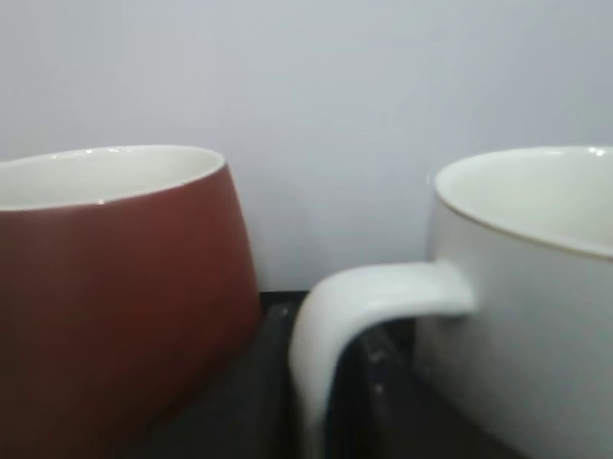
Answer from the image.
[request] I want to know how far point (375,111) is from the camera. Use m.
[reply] Somewhere near 0.238 meters.
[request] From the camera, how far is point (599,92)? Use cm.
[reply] That's 23.7 centimeters.
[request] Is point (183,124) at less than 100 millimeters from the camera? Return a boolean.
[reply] False
